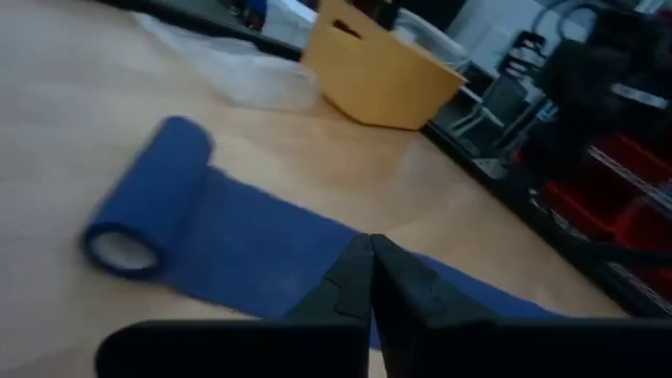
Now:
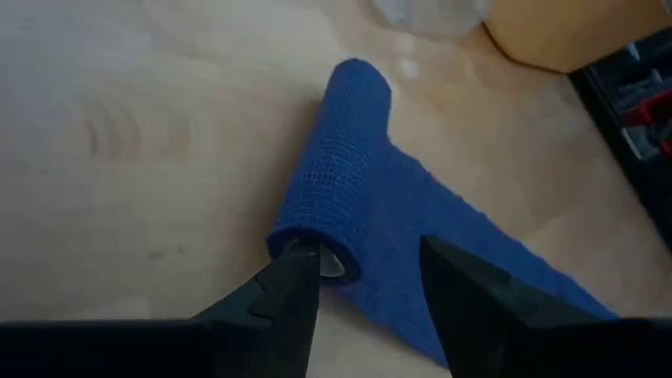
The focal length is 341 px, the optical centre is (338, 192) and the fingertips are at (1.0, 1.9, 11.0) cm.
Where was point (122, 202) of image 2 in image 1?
out of view
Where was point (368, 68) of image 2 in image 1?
[187, 122]
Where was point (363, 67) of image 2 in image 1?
[183, 122]
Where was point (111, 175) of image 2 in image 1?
out of view
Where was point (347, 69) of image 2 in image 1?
[168, 124]
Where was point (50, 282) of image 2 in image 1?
out of view
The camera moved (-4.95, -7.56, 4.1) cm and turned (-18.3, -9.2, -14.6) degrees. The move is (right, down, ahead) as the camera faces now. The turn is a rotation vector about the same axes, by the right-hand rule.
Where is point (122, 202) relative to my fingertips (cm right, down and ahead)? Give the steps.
Match in image 1: out of view, so can't triangulate
Depth by eye ≈ 10.7 cm
Right of the camera = (x − centre x) × depth / focal length = (122 − 338) × 10.7 / 341 = -6.8 cm
Down from the camera = (y − centre y) × depth / focal length = (202 − 192) × 10.7 / 341 = 0.3 cm
From the fingertips = (right, down, depth) − fingertips = (-6.8, 0.3, 10.7) − (1.0, 1.9, 11.0) = (-7.8, -1.6, -0.3) cm
Between the fingers? no
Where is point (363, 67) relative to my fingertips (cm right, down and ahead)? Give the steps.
Match in image 1: (183, 122)
Lens distortion: small
With the camera's turn undone = (183, 122) rotated by (18.3, 9.2, 14.6) degrees = (267, -30)
Parallax in y = -30 − 67 = -97 px
Pixels from centre = -30 − 192 = -222 px
Depth = (focal length × move down − pixels from centre × move ahead) / parallax = (341 × (-7.56) − (-222) × 4.1) / (-97) = (-2577.96 − (-910.2)) / (-97) = -1667.76 / (-97) = 17.2 cm
Right of the camera = (x − centre x) × depth / focal length = (363 − 338) × 17.2 / 341 = 1.3 cm
Down from the camera = (y − centre y) × depth / focal length = (67 − 192) × 17.2 / 341 = -6.3 cm
From the fingertips = (right, down, depth) − fingertips = (1.3, -6.3, 17.2) − (1.0, 1.9, 11.0) = (0.3, -8.2, 6.2) cm
Between the fingers? no
